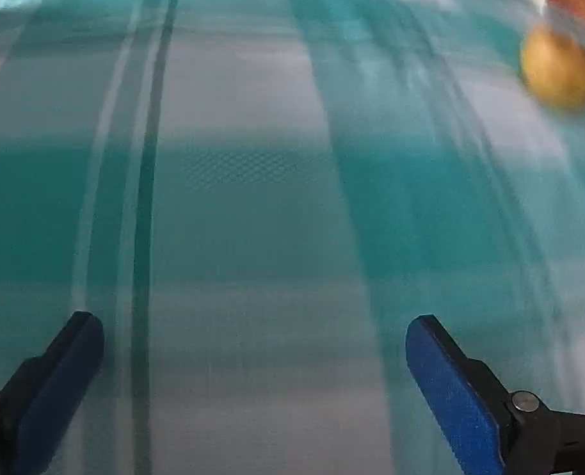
Between the spot at (303,458) and the spot at (409,112), the one closer to the camera is the spot at (303,458).
Between the spot at (542,139) and the spot at (422,386), the one closer to the camera is the spot at (422,386).
Between the spot at (36,335) and the spot at (530,363), the one closer to the camera is the spot at (36,335).
Taking depth into account, the spot at (542,139) and the spot at (409,112) are 103 mm apart.
In camera coordinates, the spot at (574,290) has a depth of 159 mm.
Going straight from the spot at (530,363) to the spot at (303,458) covers 100 mm.
From the spot at (36,335) to the spot at (422,386) it is 122 mm.
